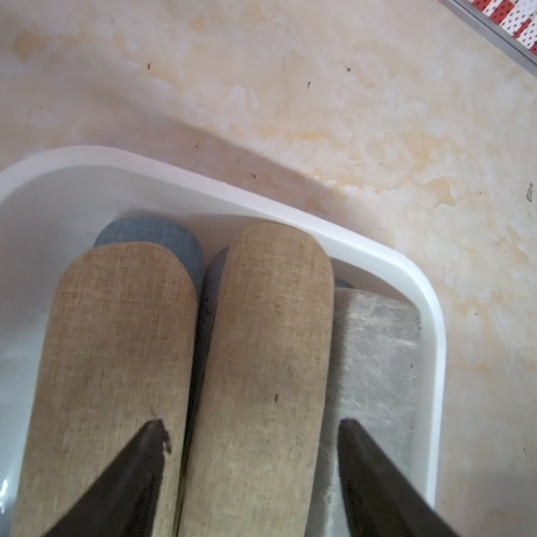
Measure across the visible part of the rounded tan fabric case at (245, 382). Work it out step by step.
Real span ≈ 5.9 cm
Edges: (202, 376), (325, 394)
Span in pixels = √((325 − 202)² + (394 − 376)²) = 124 px
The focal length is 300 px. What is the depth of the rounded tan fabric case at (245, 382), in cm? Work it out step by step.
Distance = focal length × real span ÷ span in pixels = 300 × 5.9 ÷ 124 = 14.3 cm
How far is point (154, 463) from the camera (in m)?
0.089
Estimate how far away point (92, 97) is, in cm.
19.5
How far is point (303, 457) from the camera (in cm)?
13.5
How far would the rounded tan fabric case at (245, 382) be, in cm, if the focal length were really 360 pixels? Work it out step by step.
Distance = focal length × real span ÷ span in pixels = 360 × 5.9 ÷ 124 = 17.1 cm
